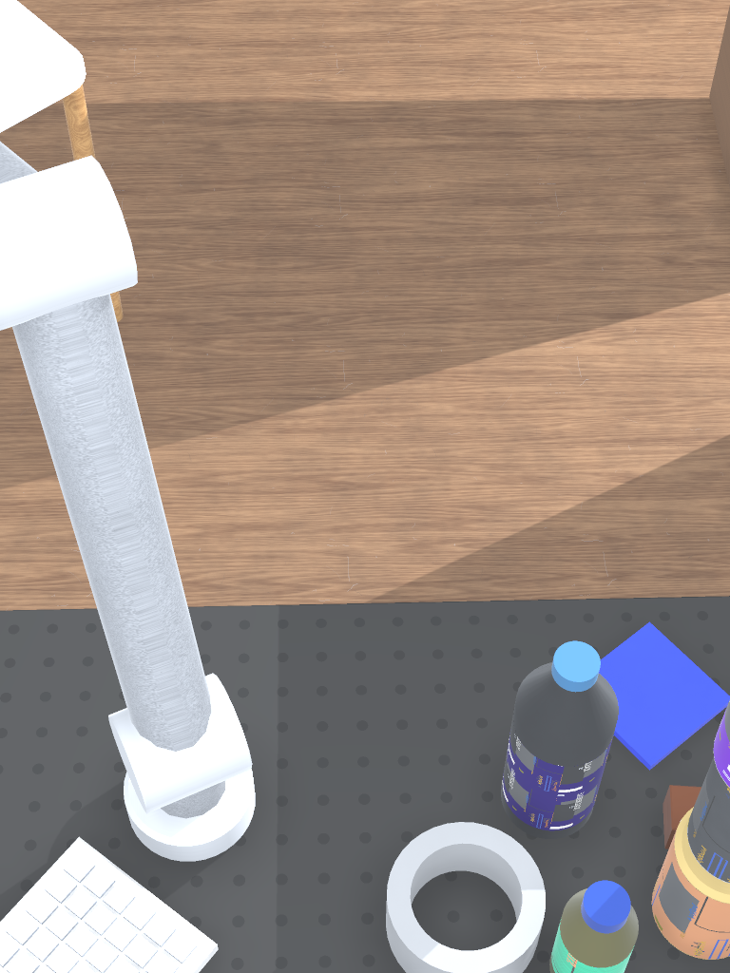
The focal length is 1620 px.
Input: Pick the farther one: the spot at pixel x=665, y=662 or the bottle seen at x=595, y=931. Use a full sentence.
Output: Of the spot at pixel x=665, y=662 and the bottle seen at x=595, y=931, the camera is farther from the spot at pixel x=665, y=662.
Input: Estimate the distance from the camera to the tile seen at x=659, y=695. Use a full sentence.
Output: The distance between the camera and the tile seen at x=659, y=695 comes out to 48.7 inches.
Input: i need the depth for the spot at pixel x=192, y=731
Use a full sentence.
Output: Looking through the camera, the spot at pixel x=192, y=731 is about 42.1 inches away.
Input: Find which of the spot at pixel x=84, y=367 and the spot at pixel x=470, y=961 lies farther from the camera. Use a full sentence.
Output: Between the spot at pixel x=84, y=367 and the spot at pixel x=470, y=961, the one lying at greater depth is the spot at pixel x=470, y=961.
Input: Camera distance of the spot at pixel x=694, y=771? Use a full sentence.
Output: The distance between the camera and the spot at pixel x=694, y=771 comes out to 47.5 inches.
